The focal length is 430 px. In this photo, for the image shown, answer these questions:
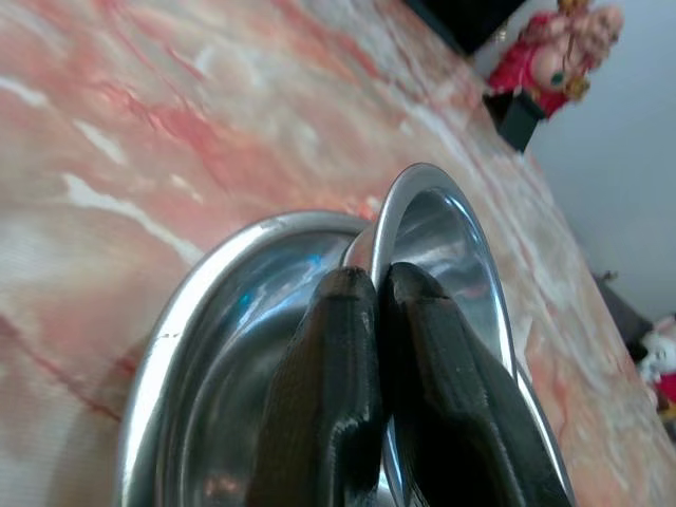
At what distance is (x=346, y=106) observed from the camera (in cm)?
34.3

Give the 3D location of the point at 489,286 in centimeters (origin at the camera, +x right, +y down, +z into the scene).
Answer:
(6.1, 1.3, 18.0)

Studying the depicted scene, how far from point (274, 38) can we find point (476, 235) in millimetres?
240

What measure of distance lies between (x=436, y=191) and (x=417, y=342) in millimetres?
88

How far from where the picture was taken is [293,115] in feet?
0.921

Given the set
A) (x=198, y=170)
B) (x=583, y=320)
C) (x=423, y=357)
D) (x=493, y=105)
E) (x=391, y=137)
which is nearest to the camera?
(x=423, y=357)

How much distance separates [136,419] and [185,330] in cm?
2.6

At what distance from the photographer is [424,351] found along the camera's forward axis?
0.066 meters

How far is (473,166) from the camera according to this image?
0.477 metres

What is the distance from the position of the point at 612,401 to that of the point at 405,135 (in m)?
0.301

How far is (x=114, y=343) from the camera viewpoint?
13.4 centimetres

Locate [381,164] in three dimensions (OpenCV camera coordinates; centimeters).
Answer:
(3.0, -6.9, 32.8)

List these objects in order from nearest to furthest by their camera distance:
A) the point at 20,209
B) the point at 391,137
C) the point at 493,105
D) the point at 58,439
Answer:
the point at 58,439 → the point at 20,209 → the point at 391,137 → the point at 493,105

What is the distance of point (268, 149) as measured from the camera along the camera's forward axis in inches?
9.59

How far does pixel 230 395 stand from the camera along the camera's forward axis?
0.144 m

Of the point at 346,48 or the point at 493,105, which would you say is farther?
the point at 493,105

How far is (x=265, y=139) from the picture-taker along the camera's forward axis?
0.246m

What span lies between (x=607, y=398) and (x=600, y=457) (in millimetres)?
89

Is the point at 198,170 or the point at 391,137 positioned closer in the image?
the point at 198,170

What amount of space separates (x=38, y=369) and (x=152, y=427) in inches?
1.46

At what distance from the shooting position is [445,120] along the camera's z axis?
49.8 centimetres

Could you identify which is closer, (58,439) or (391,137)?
(58,439)

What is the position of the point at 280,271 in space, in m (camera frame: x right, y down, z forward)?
(-0.025, 0.007, 0.174)
